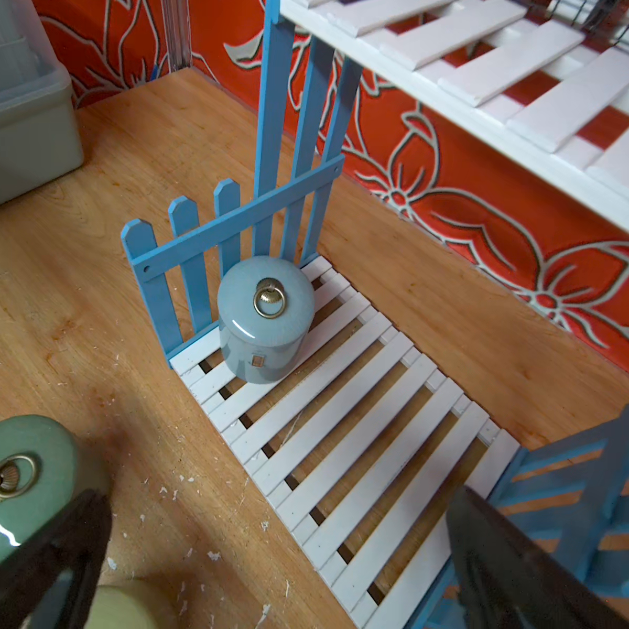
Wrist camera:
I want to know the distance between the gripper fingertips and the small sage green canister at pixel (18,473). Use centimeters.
20.2 cm

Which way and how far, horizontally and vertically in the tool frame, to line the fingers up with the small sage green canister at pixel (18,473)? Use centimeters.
15.8 cm to the left / 9.3 cm down

